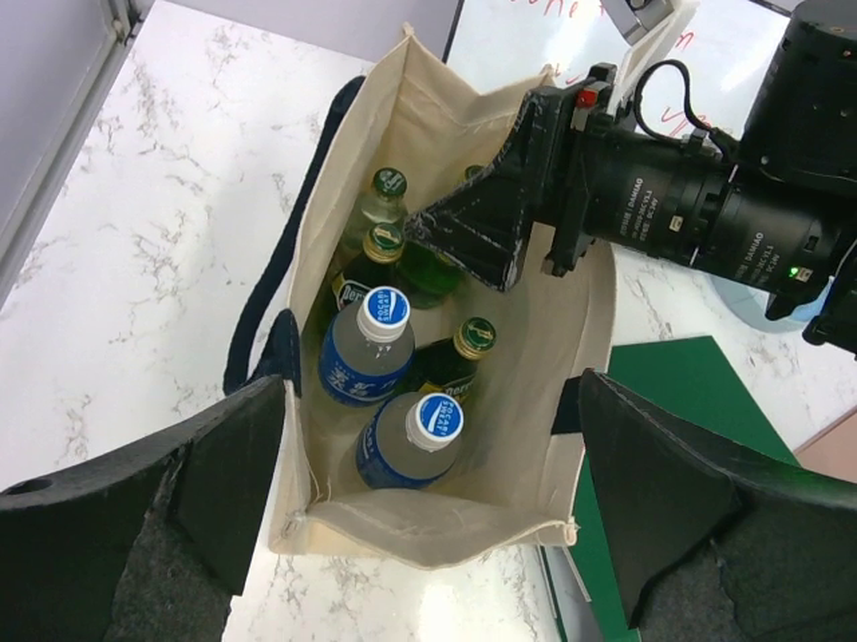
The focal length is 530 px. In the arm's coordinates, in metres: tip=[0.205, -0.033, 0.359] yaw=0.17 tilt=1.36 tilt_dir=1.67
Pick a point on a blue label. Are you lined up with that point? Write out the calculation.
Blue label: pixel (350, 387)
Going straight down, the gripper lands at: (312, 524)
Gap right in the picture ≈ 0.006 m
Gap up in the picture ≈ 0.078 m
Picture right, in the arm's axes = (cos(yaw), sin(yaw)) = (cos(0.17), sin(0.17)) = (0.986, 0.169)
Picture up, in the arm's axes = (-sin(yaw), cos(yaw)) = (-0.169, 0.986)
Move = gap right × picture right + gap up × picture up = 0.006 × (0.986, 0.169) + 0.078 × (-0.169, 0.986) = (-0.007, 0.078) m
Goal = tip + move = (0.205, -0.033) + (-0.007, 0.078) = (0.198, 0.045) m
Distance to move = √((-0.007)² + 0.078²) = 0.078 m
Lined up (within 0.02 m)? 0.078 ≥ 0.02, so no
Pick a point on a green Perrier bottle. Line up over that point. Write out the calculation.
Green Perrier bottle: pixel (445, 367)
Going straight down, the gripper lands at: (312, 524)
Gap right in the picture ≈ 0.076 m
Gap up in the picture ≈ 0.100 m
Picture right, in the arm's axes = (cos(yaw), sin(yaw)) = (cos(0.17), sin(0.17)) = (0.986, 0.169)
Picture up, in the arm's axes = (-sin(yaw), cos(yaw)) = (-0.169, 0.986)
Move = gap right × picture right + gap up × picture up = 0.076 × (0.986, 0.169) + 0.100 × (-0.169, 0.986) = (0.058, 0.111) m
Goal = tip + move = (0.205, -0.033) + (0.058, 0.111) = (0.263, 0.078) m
Distance to move = √(0.058² + 0.111²) = 0.125 m
Already lined up (within 0.02 m)? 0.125 ≥ 0.02, so no
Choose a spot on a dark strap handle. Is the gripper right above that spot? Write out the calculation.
Dark strap handle: pixel (281, 355)
Going straight down, the gripper lands at: (312, 524)
Gap right in the picture ≈ -0.042 m
Gap up in the picture ≈ 0.051 m
Picture right, in the arm's axes = (cos(yaw), sin(yaw)) = (cos(0.17), sin(0.17)) = (0.986, 0.169)
Picture up, in the arm's axes = (-sin(yaw), cos(yaw)) = (-0.169, 0.986)
Move = gap right × picture right + gap up × picture up = -0.042 × (0.986, 0.169) + 0.051 × (-0.169, 0.986) = (-0.050, 0.043) m
Goal = tip + move = (0.205, -0.033) + (-0.050, 0.043) = (0.155, 0.010) m
Distance to move = √((-0.050)² + 0.043²) = 0.066 m
Lined up (within 0.02 m)? 0.066 ≥ 0.02, so no
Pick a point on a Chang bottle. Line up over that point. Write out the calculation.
Chang bottle: pixel (379, 206)
Going straight down, the gripper lands at: (312, 524)
Gap right in the picture ≈ 0.016 m
Gap up in the picture ≈ 0.225 m
Picture right, in the arm's axes = (cos(yaw), sin(yaw)) = (cos(0.17), sin(0.17)) = (0.986, 0.169)
Picture up, in the arm's axes = (-sin(yaw), cos(yaw)) = (-0.169, 0.986)
Move = gap right × picture right + gap up × picture up = 0.016 × (0.986, 0.169) + 0.225 × (-0.169, 0.986) = (-0.022, 0.225) m
Goal = tip + move = (0.205, -0.033) + (-0.022, 0.225) = (0.183, 0.192) m
Distance to move = √((-0.022)² + 0.225²) = 0.226 m
Already lined up (within 0.02 m)? 0.226 ≥ 0.02, so no
